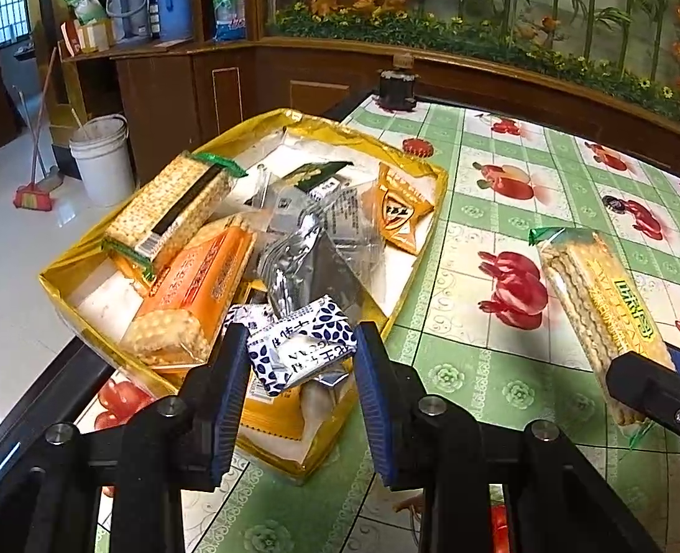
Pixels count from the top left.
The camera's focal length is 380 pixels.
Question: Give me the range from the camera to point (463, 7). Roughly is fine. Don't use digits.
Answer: one hundred centimetres

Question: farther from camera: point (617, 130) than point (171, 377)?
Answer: yes

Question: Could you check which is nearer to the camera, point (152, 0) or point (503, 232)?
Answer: point (503, 232)

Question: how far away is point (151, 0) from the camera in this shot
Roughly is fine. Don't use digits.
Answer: one hundred twelve centimetres

